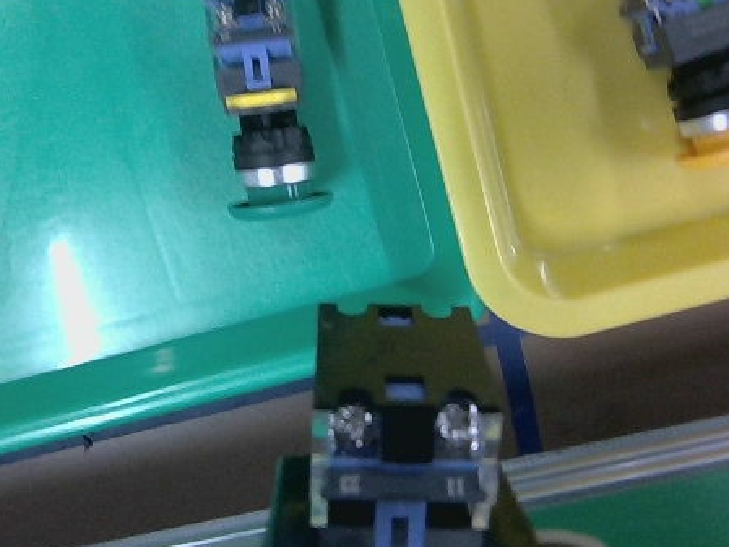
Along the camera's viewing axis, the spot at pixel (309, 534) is 0.128 metres out.
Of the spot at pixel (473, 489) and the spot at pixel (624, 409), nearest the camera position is the spot at pixel (473, 489).
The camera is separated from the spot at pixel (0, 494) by 0.320 metres.
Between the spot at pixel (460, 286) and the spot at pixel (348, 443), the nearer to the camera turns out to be the spot at pixel (348, 443).
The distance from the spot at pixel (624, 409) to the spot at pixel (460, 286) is 0.094 metres.
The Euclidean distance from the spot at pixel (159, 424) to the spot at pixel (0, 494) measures 0.076 metres.
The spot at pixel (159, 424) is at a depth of 0.315 metres.
